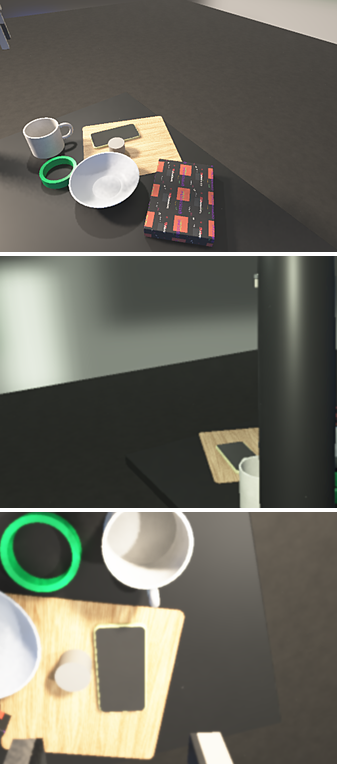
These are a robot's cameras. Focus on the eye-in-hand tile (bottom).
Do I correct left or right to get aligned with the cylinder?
left
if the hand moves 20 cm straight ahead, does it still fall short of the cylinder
yes
